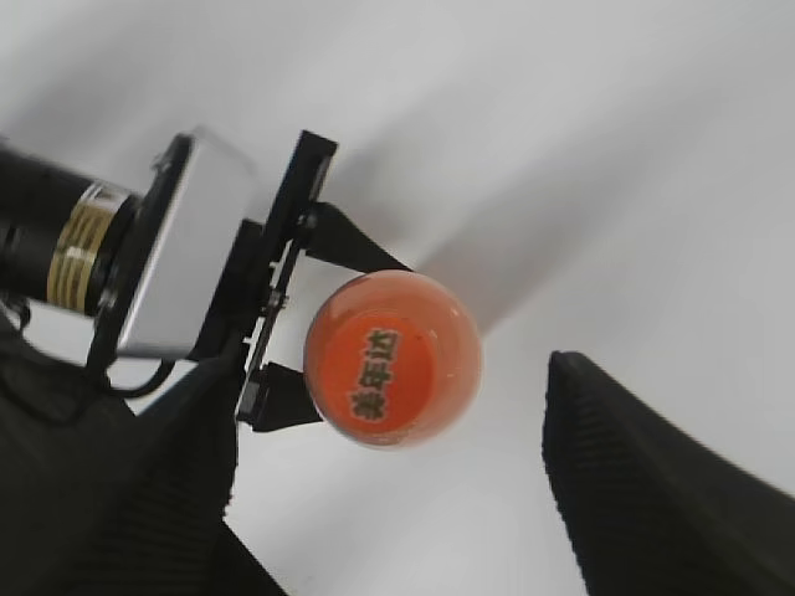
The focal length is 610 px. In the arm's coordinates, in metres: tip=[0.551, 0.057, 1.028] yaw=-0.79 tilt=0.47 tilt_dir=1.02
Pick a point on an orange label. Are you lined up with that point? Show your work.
Orange label: at (379, 366)
Where the gripper would land: (406, 381)
Gap right in the image ≈ -0.006 m
Gap up in the image ≈ 0.004 m
Image right, in the arm's axes = (cos(yaw), sin(yaw)) = (cos(-0.79), sin(-0.79)) = (0.704, -0.710)
Image up, in the arm's axes = (-sin(yaw), cos(yaw)) = (0.710, 0.704)
Move = gap right * image right + gap up * image up = -0.006 * (0.704, -0.710) + 0.004 * (0.710, 0.704) = (-0.001, 0.007) m
New position = tip + move = (0.551, 0.057) + (-0.001, 0.007) = (0.550, 0.064) m
Distance to move = sqrt((-0.001)^2 + 0.007^2) = 0.007 m
Lined up (within 0.02 m)? 0.007 < 0.02, so yes
